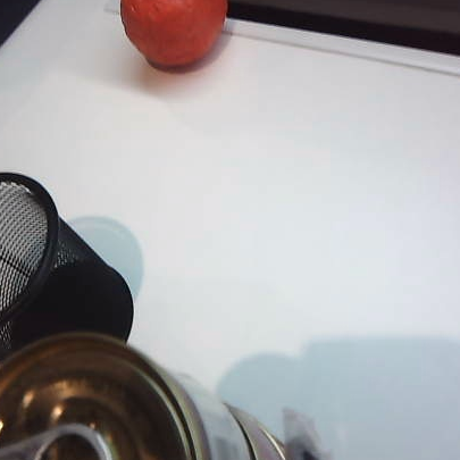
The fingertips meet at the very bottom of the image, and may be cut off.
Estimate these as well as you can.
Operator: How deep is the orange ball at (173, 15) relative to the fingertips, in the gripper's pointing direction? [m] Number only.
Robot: 0.308
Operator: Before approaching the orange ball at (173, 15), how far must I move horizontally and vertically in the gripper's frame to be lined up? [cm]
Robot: 1.4 right; 3.4 up
